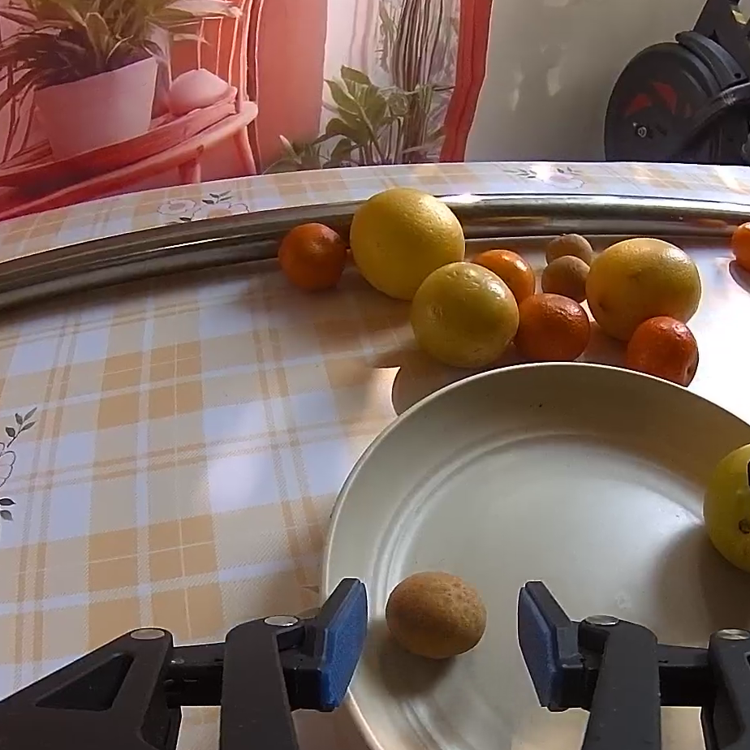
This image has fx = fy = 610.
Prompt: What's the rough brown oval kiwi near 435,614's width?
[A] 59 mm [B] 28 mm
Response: [B]

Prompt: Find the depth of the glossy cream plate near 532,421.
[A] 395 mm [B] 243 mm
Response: [B]

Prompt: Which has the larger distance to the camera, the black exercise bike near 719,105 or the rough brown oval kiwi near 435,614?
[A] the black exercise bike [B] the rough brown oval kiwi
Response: [A]

